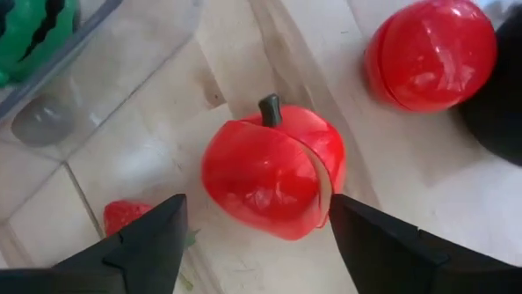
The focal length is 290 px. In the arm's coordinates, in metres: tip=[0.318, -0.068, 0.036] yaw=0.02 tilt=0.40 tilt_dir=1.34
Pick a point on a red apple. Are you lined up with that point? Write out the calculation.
Red apple: pixel (271, 177)
Spot straight below the gripper: (267, 206)
Offset right in the image ≈ 0.000 m
Offset up in the image ≈ 0.011 m
Image right, in the arm's axes = (cos(yaw), sin(yaw)) = (cos(0.02), sin(0.02)) = (1.000, 0.020)
Image up, in the arm's axes = (-sin(yaw), cos(yaw)) = (-0.020, 1.000)
Move = offset right × image right + offset up × image up = 0.000 × (1.000, 0.020) + 0.011 × (-0.020, 1.000) = (0.000, 0.011) m
New position = tip + move = (0.318, -0.068) + (0.000, 0.011) = (0.318, -0.057) m
Length of the move = √(0.000² + 0.011²) = 0.011 m
Lined up (within 0.02 m)? 0.011 < 0.02, so yes
